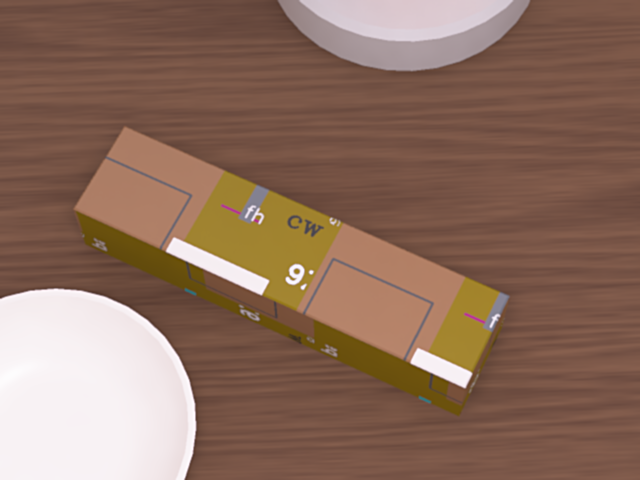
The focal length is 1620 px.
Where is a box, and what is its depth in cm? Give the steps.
Location: (292, 269)
Opposite edges: (93, 177), (487, 357)
Size in pixels = √((487 − 93)² + (357 − 177)²) = 433 px
Actual size ≈ 19.3 cm
Distance = focal length × actual size / size in pixels = 1620 × 19.3 / 433 = 72.2 cm
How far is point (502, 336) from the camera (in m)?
0.732
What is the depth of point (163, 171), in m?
0.725
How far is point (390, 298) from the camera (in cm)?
69.8
